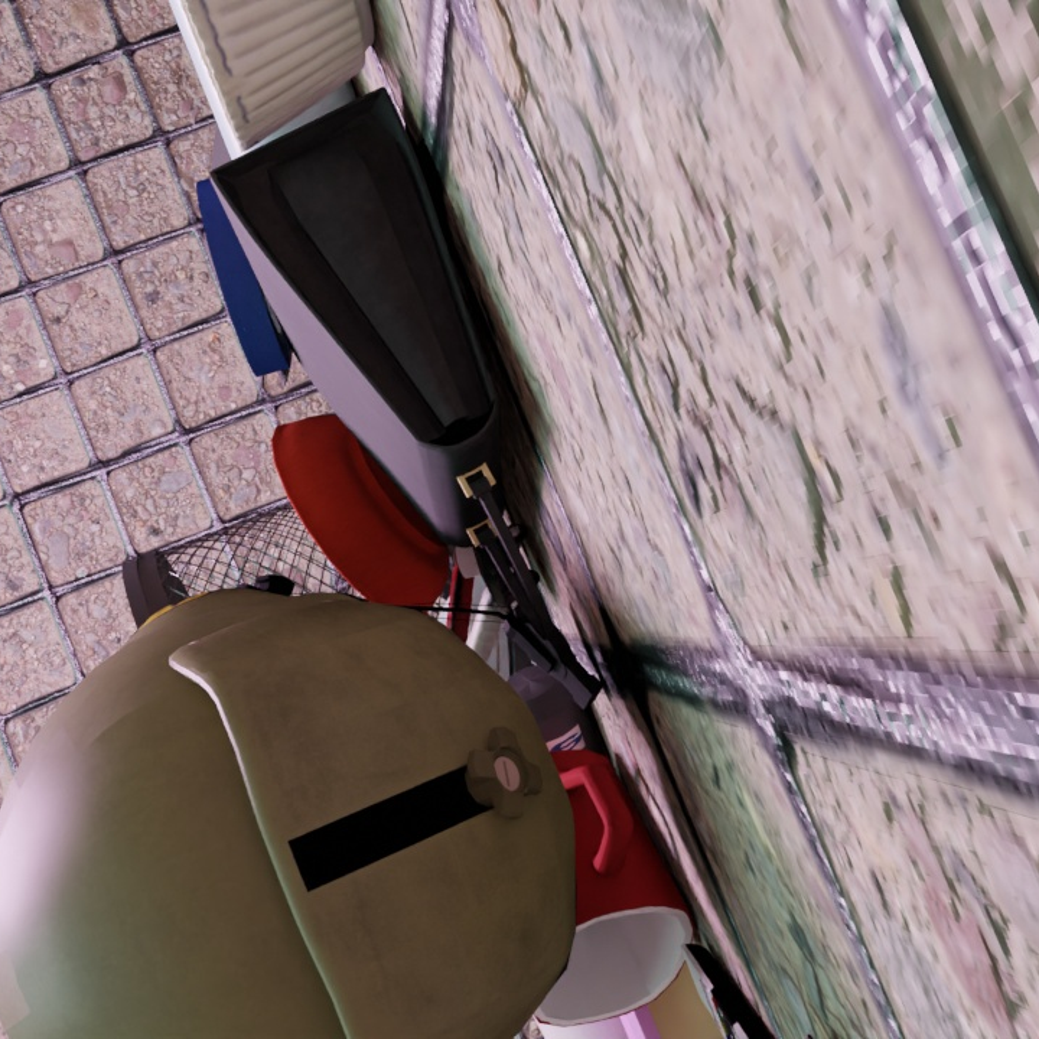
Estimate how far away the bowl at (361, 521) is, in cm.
66.4
